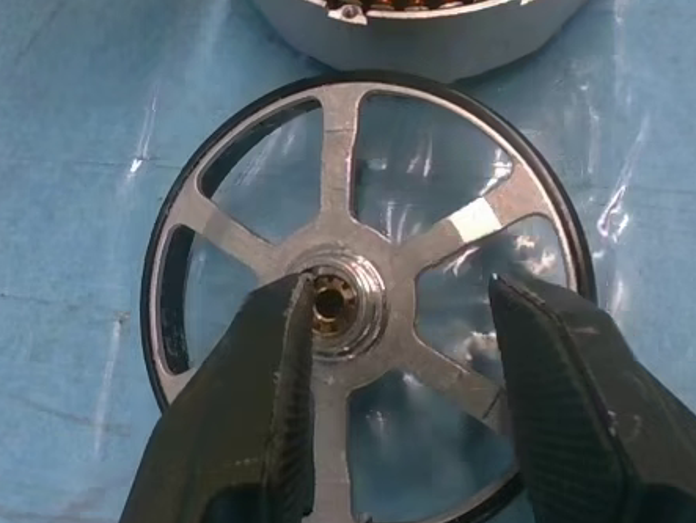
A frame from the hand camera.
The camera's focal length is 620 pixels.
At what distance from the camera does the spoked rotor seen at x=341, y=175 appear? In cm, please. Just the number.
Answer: 12.5
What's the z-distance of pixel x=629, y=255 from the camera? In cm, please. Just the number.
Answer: 12.8
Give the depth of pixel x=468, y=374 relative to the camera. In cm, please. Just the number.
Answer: 11.1
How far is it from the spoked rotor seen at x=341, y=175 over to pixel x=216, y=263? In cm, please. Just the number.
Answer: 3.6
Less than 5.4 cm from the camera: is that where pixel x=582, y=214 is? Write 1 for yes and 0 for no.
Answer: 0
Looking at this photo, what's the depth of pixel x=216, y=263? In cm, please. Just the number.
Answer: 13.9
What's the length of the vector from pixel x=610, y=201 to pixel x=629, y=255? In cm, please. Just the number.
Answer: 1.2
